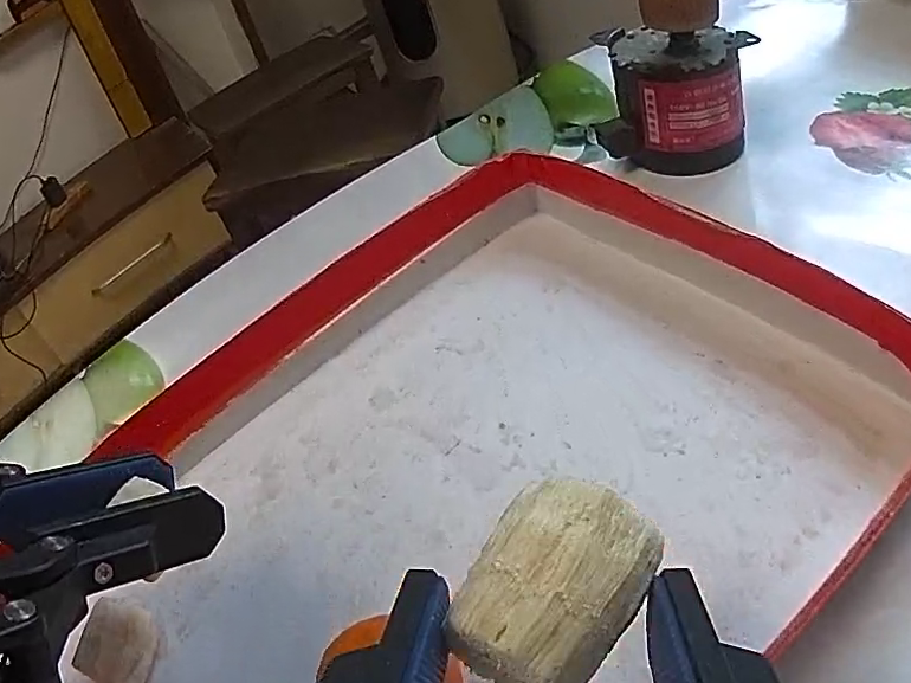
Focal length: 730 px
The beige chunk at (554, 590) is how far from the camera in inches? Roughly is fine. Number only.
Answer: 4
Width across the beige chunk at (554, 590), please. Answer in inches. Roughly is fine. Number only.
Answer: 1
